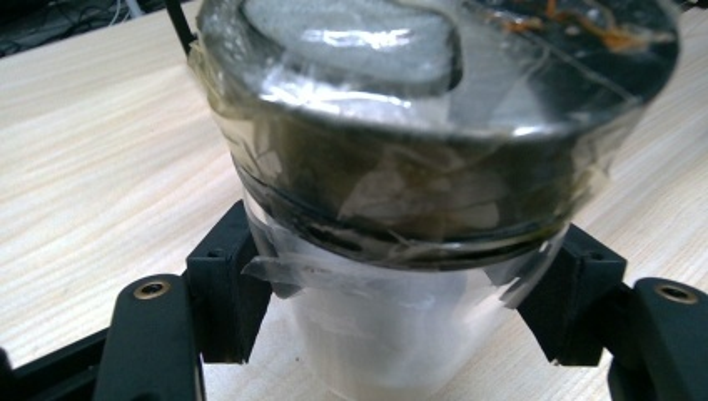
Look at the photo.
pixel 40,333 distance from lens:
7 in
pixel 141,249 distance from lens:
8 in
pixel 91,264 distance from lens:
7 in
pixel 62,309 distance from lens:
7 in
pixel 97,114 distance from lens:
10 in
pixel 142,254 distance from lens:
8 in
